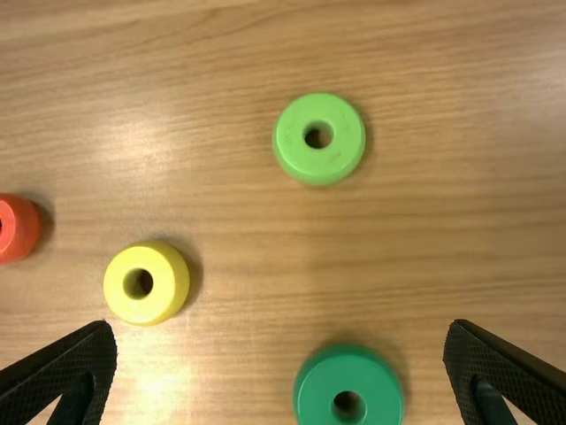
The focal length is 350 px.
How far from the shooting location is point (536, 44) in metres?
0.204

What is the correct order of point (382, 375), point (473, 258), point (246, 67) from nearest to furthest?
point (382, 375) → point (473, 258) → point (246, 67)

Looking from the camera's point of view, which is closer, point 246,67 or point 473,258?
point 473,258

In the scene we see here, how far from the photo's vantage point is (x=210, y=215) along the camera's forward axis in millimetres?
212

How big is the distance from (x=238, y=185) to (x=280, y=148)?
0.125 ft

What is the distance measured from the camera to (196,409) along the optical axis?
201mm

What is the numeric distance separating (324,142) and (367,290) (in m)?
0.091

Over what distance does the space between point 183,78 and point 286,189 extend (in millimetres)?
100

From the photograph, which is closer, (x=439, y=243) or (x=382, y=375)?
(x=382, y=375)

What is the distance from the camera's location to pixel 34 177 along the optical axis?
0.741ft

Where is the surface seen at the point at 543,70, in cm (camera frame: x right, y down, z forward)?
(15.8, -8.6, 20.2)

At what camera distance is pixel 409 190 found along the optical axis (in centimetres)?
20.2

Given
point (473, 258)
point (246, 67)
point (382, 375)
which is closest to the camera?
point (382, 375)

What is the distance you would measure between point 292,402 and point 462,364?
138 millimetres

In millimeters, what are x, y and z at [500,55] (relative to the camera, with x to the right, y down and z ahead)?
(135, -96, 205)

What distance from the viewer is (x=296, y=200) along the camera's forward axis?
0.208 metres

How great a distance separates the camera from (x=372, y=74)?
8.32 inches

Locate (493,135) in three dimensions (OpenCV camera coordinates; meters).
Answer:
(0.127, -0.046, 0.201)

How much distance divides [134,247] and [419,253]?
0.163 metres

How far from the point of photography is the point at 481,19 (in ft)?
0.684

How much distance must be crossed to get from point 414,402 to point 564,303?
10.0 cm

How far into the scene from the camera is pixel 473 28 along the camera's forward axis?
20.8cm
